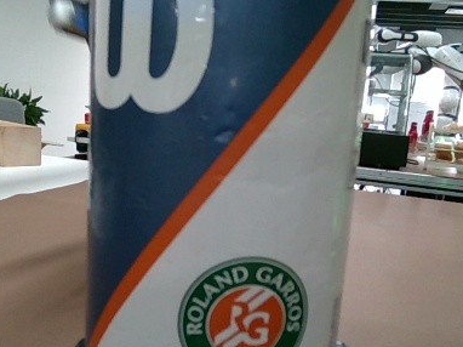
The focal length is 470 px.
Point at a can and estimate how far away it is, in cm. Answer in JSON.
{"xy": [232, 6], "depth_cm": 8.8}
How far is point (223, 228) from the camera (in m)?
0.10
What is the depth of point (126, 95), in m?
0.10
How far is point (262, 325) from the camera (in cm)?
10.6
